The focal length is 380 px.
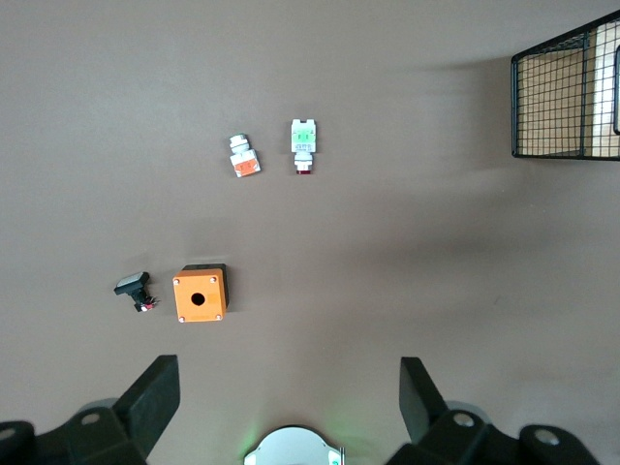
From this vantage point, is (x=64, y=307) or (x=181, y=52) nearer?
(x=181, y=52)

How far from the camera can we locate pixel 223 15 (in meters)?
0.56

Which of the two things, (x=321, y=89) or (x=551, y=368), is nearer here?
(x=321, y=89)

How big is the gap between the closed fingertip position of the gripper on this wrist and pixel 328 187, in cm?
48.0

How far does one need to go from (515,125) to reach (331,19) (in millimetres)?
337

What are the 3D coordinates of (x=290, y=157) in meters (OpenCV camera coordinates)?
(-0.037, -0.128, 0.607)

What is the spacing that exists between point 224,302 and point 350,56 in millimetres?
438

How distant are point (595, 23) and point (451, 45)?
0.19m

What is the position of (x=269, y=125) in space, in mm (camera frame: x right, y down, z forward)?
(-69, -176, 595)

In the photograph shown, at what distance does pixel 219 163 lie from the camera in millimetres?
605

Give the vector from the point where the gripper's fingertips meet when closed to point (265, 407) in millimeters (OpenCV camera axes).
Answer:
(-79, 261, 544)

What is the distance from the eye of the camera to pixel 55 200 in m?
0.61

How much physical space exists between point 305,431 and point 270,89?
0.61 metres

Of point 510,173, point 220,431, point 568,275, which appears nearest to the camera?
point 510,173

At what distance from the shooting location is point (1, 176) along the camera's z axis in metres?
0.59

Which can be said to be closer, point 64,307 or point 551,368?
point 64,307

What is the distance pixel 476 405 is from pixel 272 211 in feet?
1.78

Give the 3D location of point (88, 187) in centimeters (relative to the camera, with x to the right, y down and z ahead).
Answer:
(-36.4, -8.0, 60.4)

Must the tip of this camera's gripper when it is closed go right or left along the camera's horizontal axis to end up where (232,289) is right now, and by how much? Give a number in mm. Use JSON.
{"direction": "left", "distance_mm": 131}

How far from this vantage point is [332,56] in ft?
1.89

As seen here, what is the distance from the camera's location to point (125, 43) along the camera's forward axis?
55.9 centimetres

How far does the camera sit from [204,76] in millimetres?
574

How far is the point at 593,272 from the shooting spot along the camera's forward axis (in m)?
0.67

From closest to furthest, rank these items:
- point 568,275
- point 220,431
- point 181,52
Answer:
1. point 181,52
2. point 568,275
3. point 220,431

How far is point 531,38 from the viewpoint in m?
0.58

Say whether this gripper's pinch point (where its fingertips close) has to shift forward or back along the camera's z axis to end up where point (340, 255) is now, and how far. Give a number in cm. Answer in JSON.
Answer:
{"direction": "forward", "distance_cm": 48.3}

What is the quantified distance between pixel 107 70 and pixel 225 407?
0.61m
